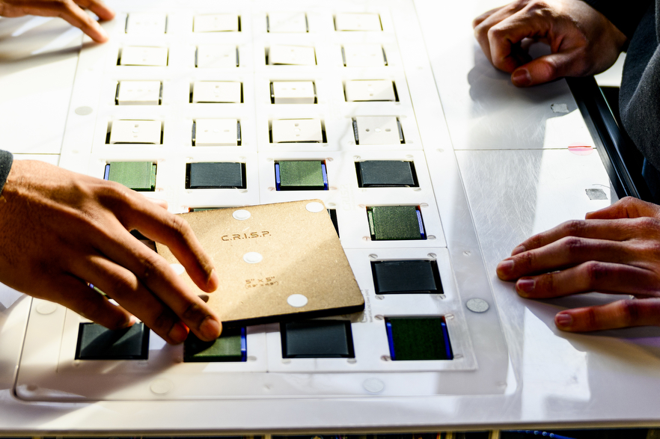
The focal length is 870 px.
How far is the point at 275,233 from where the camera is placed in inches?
33.1

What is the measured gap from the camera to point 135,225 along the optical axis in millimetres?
747

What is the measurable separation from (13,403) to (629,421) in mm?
471

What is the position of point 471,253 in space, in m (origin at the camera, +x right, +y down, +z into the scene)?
(0.13, 0.03, 0.84)

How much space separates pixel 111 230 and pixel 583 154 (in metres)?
0.54

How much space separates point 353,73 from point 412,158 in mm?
195

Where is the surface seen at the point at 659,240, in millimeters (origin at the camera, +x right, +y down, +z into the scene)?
(293, 19, 802)

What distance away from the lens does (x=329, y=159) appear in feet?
3.13

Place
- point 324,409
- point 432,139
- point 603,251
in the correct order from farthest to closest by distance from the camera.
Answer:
point 432,139, point 603,251, point 324,409

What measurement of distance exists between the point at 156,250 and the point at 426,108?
15.7 inches

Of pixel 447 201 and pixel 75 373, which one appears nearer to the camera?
pixel 75 373

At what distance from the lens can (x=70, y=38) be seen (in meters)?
1.15

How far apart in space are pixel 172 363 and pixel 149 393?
0.13 ft

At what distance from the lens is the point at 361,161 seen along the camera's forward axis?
0.95 metres

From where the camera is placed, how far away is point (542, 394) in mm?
695

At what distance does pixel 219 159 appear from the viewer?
3.08 feet

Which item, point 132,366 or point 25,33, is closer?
point 132,366

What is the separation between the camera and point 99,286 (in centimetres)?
70

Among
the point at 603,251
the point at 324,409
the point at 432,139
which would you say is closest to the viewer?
the point at 324,409

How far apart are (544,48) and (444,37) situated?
13cm

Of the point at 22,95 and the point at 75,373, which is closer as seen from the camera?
the point at 75,373

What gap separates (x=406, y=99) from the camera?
1.06 meters

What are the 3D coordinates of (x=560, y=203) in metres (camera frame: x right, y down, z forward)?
(0.23, -0.02, 0.91)
